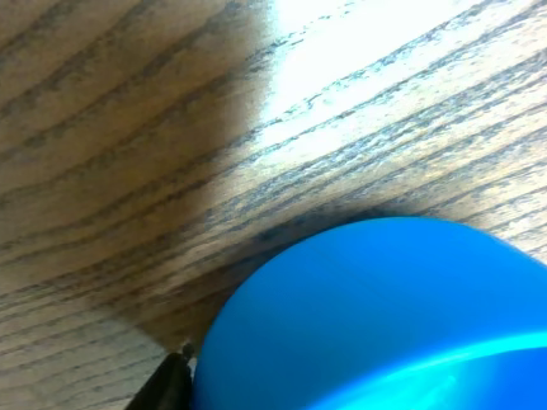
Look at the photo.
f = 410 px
Input: Tell me the distance from the viewpoint to the blue scoop.
A: 0.06 meters B: 0.08 meters
Output: A
Input: Gripper-to-blue scoop alignment offset, please.
A: 0.03 meters to the left and 0.03 meters up B: 0.03 meters to the left and 0.03 meters down C: 0.03 meters to the right and 0.03 meters down D: 0.03 meters to the right and 0.03 meters up
Output: D
